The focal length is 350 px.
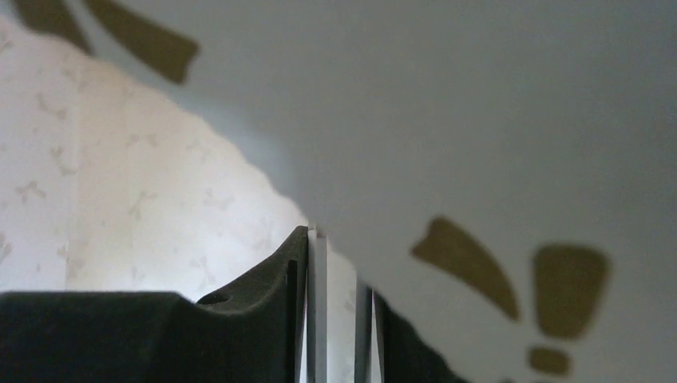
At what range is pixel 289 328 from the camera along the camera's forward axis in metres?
0.083

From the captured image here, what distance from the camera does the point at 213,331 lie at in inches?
1.77

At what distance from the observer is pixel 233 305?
0.222 ft

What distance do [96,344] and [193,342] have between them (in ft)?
0.033

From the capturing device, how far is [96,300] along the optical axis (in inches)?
1.38

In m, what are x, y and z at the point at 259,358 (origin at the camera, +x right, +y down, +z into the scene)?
(-0.015, 0.029, 0.060)

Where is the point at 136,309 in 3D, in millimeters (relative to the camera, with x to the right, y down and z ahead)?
(-21, 11, 34)

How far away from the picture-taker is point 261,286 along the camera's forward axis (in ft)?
0.270

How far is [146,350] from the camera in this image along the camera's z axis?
31 mm

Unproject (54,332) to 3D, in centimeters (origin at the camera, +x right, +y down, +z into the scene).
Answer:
(-2.8, 1.3, 3.2)

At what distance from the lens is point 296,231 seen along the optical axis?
0.435 feet

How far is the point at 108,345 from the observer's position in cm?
3.2

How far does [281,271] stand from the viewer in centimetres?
9.3
